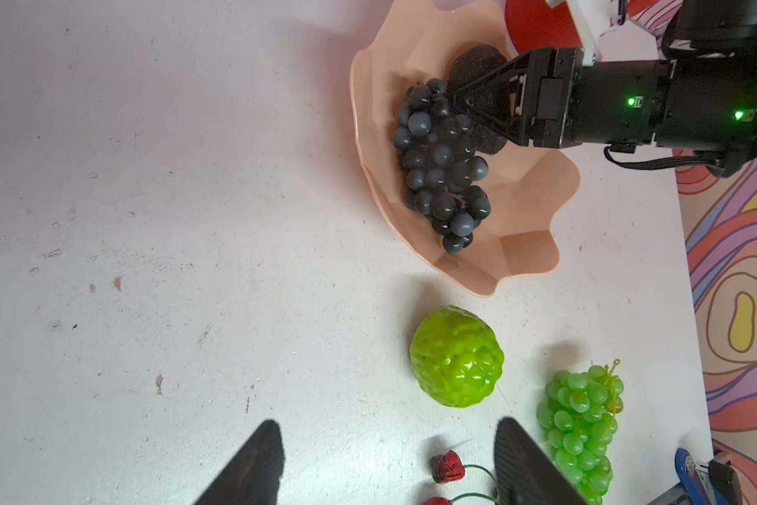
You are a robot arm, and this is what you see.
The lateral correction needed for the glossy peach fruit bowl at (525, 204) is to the right.
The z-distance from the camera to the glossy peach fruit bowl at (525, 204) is 0.360 meters.
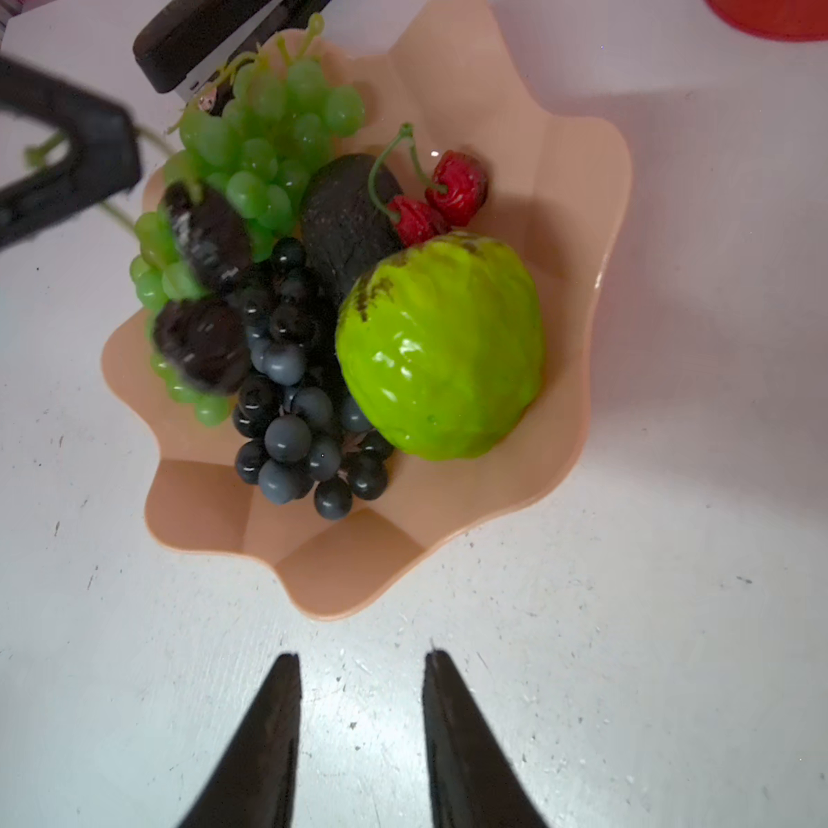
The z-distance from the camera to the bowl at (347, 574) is 0.181 meters.
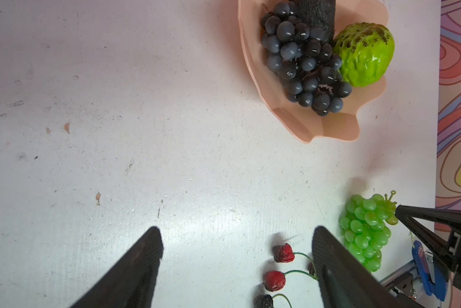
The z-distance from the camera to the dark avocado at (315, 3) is 0.235 meters.
